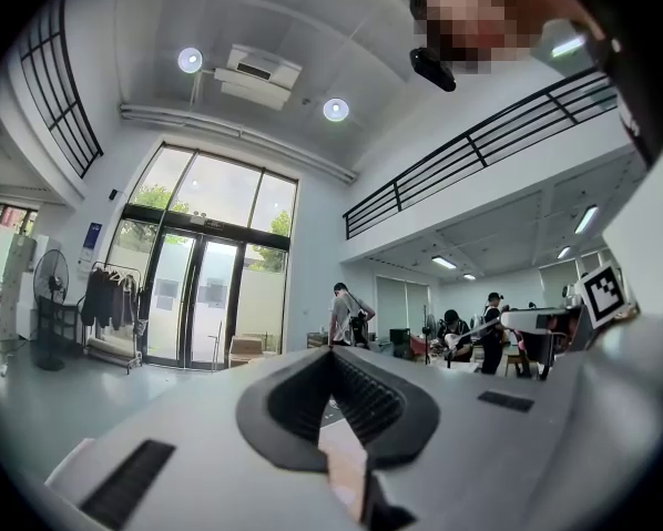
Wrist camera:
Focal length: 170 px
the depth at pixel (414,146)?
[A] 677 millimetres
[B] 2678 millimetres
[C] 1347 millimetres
B

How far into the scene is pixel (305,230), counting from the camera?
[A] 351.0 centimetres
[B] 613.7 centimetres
A

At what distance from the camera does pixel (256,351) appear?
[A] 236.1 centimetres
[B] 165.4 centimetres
A

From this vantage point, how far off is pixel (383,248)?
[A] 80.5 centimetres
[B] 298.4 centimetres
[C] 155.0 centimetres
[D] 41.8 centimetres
B

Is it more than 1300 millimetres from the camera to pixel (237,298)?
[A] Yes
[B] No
A

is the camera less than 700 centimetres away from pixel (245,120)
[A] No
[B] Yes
B

